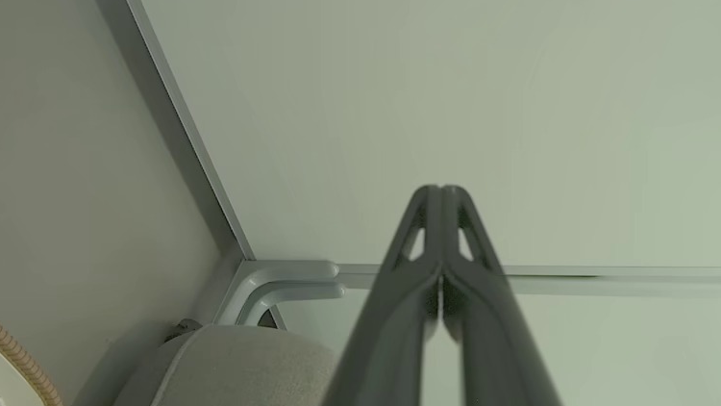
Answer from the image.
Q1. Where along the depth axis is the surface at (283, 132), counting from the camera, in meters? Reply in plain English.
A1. About 0.744 meters from the camera.

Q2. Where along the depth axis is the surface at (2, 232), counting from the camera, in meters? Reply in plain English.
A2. About 0.572 meters from the camera.

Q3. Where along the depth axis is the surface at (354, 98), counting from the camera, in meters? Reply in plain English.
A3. About 0.688 meters from the camera.

